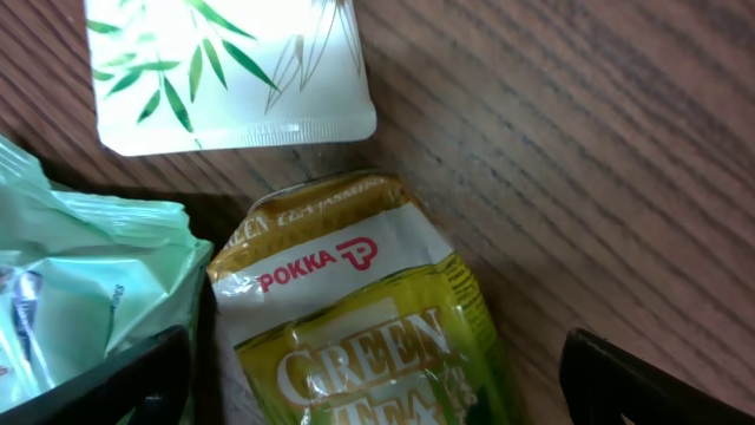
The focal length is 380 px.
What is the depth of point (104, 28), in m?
0.093
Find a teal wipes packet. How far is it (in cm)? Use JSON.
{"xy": [103, 255], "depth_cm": 9.3}
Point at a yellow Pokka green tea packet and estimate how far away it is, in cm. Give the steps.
Location: (360, 328)
Opposite edges: (241, 362), (476, 282)
Size in pixels = sqrt((476 - 241)^2 + (362 - 282)^2) = 248 px
Actual size: about 6.1 cm
Depth = focal length * actual size / size in pixels = 380 * 6.1 / 248 = 9.3 cm
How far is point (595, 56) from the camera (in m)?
0.113
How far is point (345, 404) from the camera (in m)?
0.094
